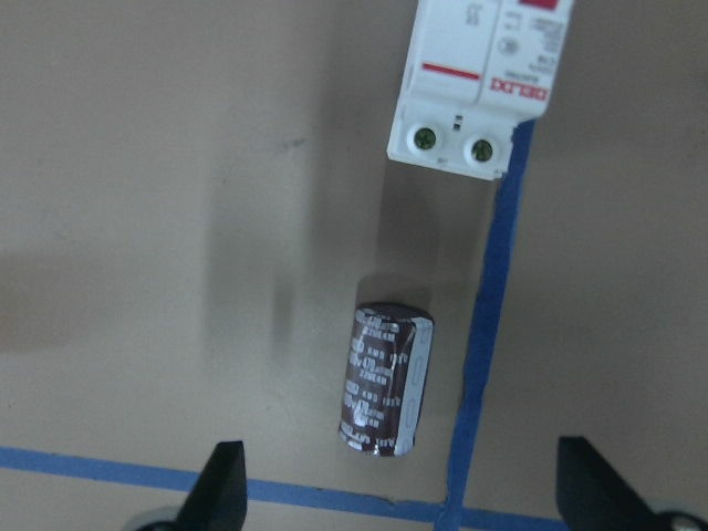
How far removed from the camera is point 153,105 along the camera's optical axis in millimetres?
194

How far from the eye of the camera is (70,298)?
20.8 centimetres

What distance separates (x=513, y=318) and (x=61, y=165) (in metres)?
0.189

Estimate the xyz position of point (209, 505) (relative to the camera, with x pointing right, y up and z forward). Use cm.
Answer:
(-3.3, -5.3, 11.3)

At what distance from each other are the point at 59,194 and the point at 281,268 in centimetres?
9.1

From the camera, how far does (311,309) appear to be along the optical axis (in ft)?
0.683

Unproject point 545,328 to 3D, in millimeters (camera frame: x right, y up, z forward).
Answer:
(76, -26, 209)

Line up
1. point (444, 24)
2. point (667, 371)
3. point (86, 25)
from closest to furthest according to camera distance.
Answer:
point (444, 24) → point (86, 25) → point (667, 371)

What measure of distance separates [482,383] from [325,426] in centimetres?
6.9

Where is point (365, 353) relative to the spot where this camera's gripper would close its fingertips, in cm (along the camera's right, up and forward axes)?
(-0.9, 2.6, 2.4)

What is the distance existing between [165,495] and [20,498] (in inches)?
2.55

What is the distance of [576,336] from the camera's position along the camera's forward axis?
21.0 cm

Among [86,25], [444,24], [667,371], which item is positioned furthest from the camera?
[667,371]

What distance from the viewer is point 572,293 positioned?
206 mm

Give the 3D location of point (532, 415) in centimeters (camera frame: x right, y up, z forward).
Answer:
(7.3, -6.4, 21.6)

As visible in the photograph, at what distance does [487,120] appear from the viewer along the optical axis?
0.152 meters

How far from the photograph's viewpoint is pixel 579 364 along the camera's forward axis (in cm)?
21.2

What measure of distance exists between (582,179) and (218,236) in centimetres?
14.4

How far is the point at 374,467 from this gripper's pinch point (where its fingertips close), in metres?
0.067

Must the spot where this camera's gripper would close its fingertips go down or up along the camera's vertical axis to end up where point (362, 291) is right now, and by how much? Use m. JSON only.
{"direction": "up", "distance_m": 0.048}

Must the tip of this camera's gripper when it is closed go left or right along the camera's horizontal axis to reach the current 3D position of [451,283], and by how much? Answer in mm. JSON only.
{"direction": "right", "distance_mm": 26}

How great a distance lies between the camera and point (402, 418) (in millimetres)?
186

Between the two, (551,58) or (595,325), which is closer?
(551,58)

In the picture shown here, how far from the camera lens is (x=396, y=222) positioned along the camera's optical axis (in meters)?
0.202
